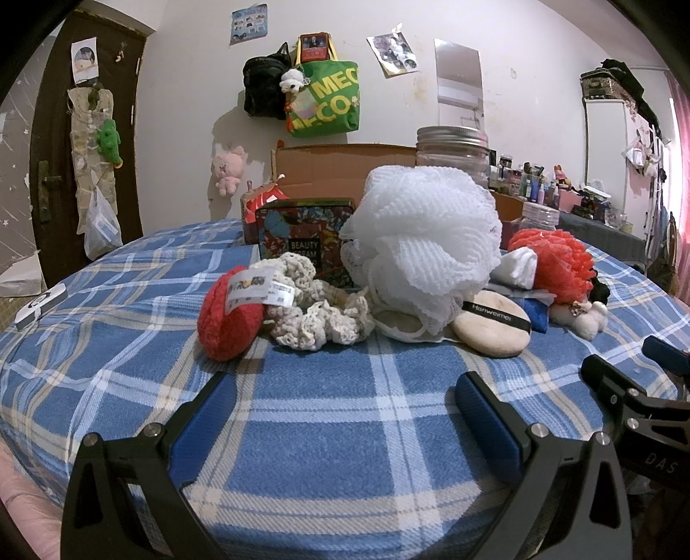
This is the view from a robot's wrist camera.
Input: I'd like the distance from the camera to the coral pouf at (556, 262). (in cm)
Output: 13.9
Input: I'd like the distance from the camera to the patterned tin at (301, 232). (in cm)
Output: 17.5
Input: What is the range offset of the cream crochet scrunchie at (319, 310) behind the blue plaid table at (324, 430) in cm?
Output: 4.7
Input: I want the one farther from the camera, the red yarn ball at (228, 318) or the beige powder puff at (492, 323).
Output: beige powder puff
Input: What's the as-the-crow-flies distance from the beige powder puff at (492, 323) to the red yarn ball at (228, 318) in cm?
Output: 13.7
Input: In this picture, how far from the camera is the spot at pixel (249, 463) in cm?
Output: 7.5
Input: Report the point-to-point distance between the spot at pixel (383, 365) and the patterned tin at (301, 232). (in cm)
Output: 10.4
